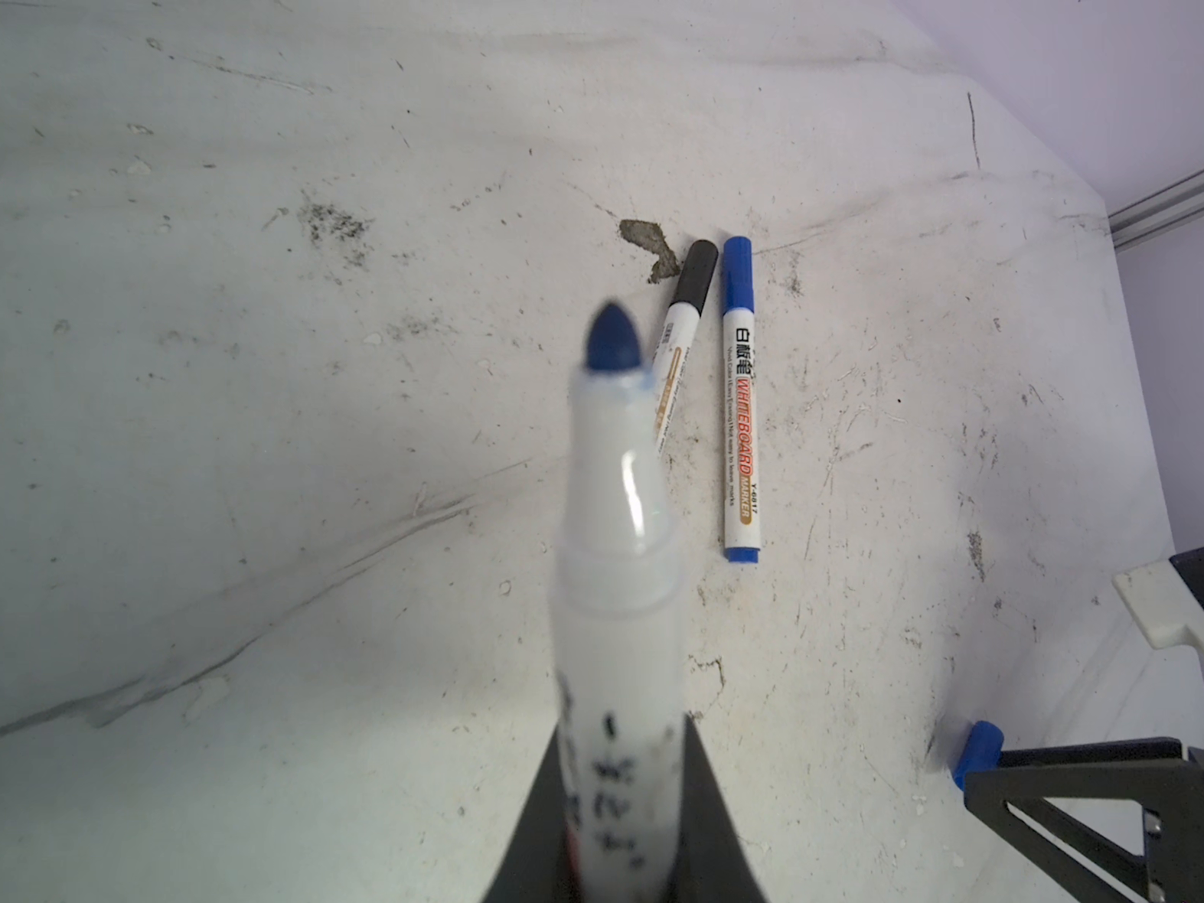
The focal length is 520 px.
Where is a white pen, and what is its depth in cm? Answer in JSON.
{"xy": [684, 311], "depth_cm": 21.1}
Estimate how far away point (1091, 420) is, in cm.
43.6
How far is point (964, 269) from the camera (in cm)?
36.9
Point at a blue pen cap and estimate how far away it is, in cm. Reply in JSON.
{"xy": [735, 250], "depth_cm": 23.6}
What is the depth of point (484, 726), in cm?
15.6
